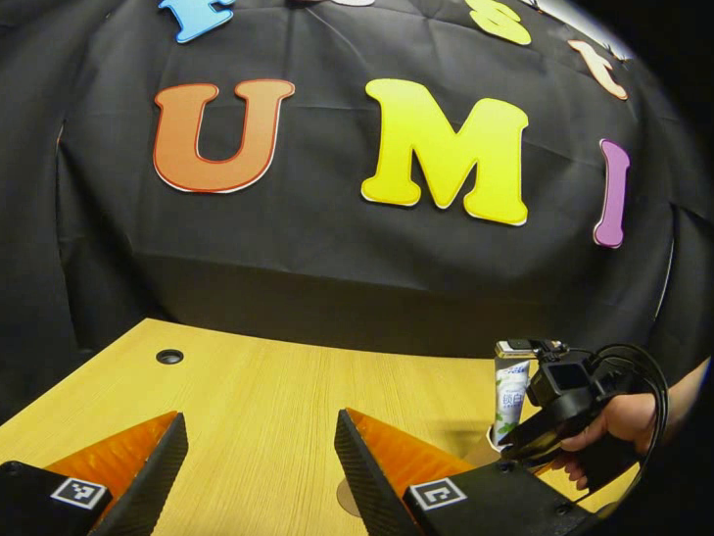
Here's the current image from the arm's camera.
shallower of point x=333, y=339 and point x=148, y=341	point x=148, y=341
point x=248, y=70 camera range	488 millimeters
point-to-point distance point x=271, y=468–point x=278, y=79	721 millimeters
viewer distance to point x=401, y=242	590 millimeters
